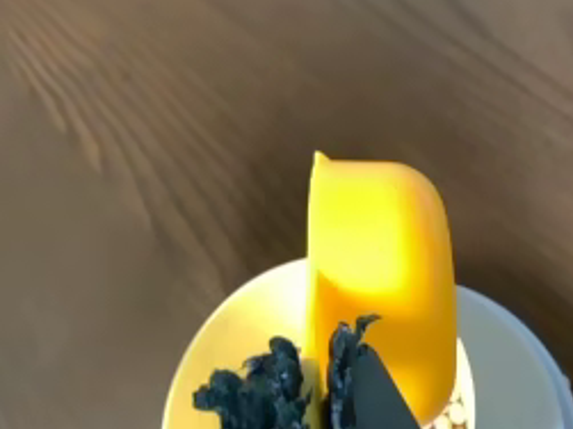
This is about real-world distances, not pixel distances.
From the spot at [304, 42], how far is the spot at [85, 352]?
About 23.7 cm.
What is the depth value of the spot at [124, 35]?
About 57.2 cm.
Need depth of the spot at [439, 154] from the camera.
About 40.0 cm.
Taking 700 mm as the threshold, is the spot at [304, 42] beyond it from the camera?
No.
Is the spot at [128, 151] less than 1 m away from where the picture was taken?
Yes.
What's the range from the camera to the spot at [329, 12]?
About 49.1 cm.
